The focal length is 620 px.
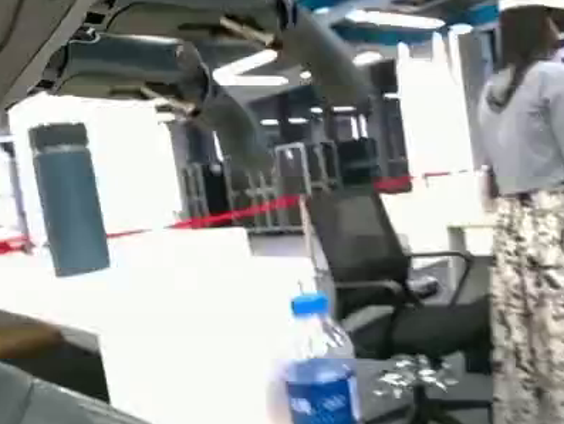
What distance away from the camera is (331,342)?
0.548 meters

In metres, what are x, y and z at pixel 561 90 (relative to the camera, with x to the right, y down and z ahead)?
(0.848, -0.369, 1.799)

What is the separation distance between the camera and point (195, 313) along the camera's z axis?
556 mm

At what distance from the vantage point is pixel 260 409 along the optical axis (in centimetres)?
56.4

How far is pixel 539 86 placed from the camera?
1.821m

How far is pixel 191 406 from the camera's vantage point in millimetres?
540

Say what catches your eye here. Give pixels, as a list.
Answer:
- white desk [169,308]

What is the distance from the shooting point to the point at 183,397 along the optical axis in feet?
1.768

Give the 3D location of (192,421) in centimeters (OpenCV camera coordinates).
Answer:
(-7.6, 18.1, 53.8)

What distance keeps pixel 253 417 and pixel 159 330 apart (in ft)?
0.382

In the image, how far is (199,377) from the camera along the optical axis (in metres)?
0.547

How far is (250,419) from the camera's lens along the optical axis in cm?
55.8
